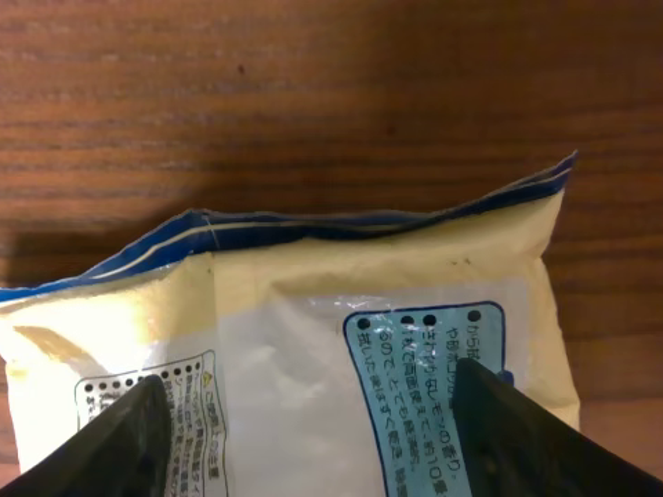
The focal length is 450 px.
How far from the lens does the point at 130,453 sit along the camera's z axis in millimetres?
75

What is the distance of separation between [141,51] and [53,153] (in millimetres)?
33

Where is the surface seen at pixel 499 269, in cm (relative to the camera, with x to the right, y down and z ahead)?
(3.4, 0.4, 9.5)

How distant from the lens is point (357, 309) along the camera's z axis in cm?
9.7

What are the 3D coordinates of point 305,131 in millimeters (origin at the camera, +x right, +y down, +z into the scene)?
(-6, -29, 110)

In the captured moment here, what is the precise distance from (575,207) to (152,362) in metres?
0.11

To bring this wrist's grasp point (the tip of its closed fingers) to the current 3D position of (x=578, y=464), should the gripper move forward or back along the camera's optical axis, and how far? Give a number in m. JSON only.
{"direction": "back", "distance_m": 0.034}

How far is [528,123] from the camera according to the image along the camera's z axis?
0.373 feet

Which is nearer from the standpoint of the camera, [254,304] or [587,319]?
[254,304]

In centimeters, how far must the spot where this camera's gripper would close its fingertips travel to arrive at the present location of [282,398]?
0.5

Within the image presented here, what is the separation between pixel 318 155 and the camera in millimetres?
111

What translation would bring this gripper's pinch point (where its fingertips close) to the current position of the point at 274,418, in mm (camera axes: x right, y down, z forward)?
(-5, 3, 4)

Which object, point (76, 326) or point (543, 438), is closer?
point (543, 438)

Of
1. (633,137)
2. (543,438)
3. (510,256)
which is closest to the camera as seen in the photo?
(543,438)

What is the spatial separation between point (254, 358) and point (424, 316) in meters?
0.04

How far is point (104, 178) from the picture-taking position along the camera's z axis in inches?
4.21

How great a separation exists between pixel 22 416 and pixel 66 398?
0.01m

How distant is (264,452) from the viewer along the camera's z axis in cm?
9.8

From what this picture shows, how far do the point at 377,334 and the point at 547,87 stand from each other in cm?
7.4

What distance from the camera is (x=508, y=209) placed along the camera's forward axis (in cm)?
9.9

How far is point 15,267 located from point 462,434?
112 mm

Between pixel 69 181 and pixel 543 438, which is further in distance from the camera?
pixel 69 181

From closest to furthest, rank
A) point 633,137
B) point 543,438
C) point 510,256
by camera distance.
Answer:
point 543,438, point 510,256, point 633,137

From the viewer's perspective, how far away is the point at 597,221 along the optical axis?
4.57 inches

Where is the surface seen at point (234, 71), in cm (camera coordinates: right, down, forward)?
(-2.4, -4.4, 10.8)

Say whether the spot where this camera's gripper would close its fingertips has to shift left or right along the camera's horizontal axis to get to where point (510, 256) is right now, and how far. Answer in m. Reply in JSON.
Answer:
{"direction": "right", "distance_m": 0.044}

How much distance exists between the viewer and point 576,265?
0.381ft
